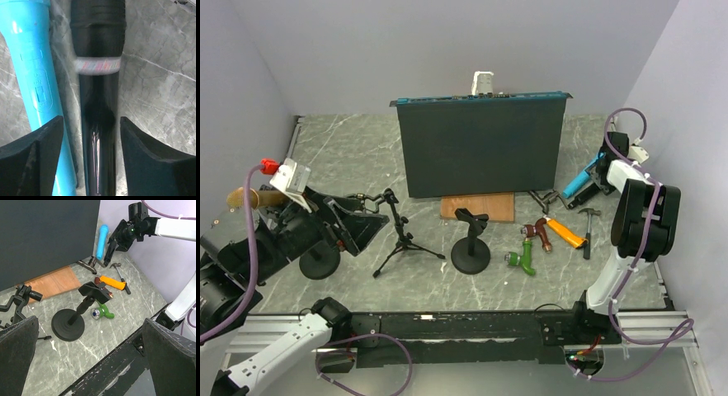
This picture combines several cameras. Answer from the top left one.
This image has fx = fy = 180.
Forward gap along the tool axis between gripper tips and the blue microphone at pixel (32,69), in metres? 0.034 metres
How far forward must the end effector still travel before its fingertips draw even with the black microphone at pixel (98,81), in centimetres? 1.4 centimetres
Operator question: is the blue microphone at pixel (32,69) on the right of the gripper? no
